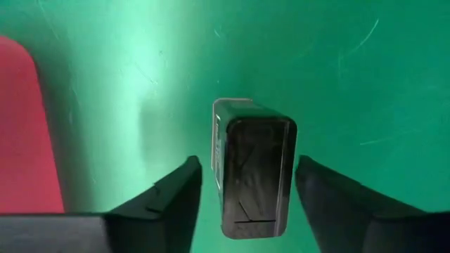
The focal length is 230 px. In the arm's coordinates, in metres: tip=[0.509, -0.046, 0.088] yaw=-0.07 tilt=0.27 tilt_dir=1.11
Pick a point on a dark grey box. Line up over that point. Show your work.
Dark grey box: pixel (254, 165)
Spot straight below the gripper: (248, 168)
Offset right in the picture ≈ -0.001 m
Offset up in the picture ≈ 0.006 m
Picture right, in the arm's axes = (cos(yaw), sin(yaw)) = (cos(-0.07), sin(-0.07)) = (0.998, -0.070)
Picture up, in the arm's axes = (-sin(yaw), cos(yaw)) = (0.070, 0.998)
Move = offset right × picture right + offset up × picture up = -0.001 × (0.998, -0.070) + 0.006 × (0.070, 0.998) = (-0.001, 0.006) m
Goal = tip + move = (0.509, -0.046) + (-0.001, 0.006) = (0.508, -0.040) m
Length of the move = √((-0.001)² + 0.006²) = 0.006 m
Lined up before moving (within 0.02 m)? 0.006 < 0.02, so yes
